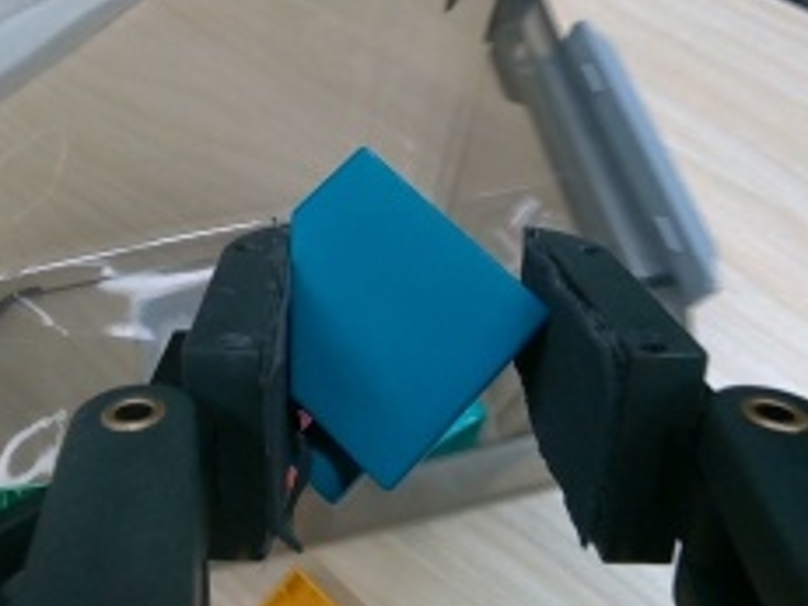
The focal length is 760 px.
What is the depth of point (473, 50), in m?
0.233
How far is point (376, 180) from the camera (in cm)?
9.7
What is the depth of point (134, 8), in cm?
22.5
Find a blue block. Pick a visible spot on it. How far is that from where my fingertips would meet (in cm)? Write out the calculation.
Where the fingertips would meet: at (405, 282), depth: about 11.2 cm
Blue block: at (414, 317), depth: about 9.1 cm
Forward = object depth - fingertip depth = 9.1 - 11.2 = -2.1 cm
Right of the fingertips: about 0.0 cm
Down from the fingertips: about 0.3 cm
Total distance = sqrt(forward^2 + right^2 + down^2) = sqrt((-2.1)^2 + 0.0^2 + 0.3^2) = 2.1 cm
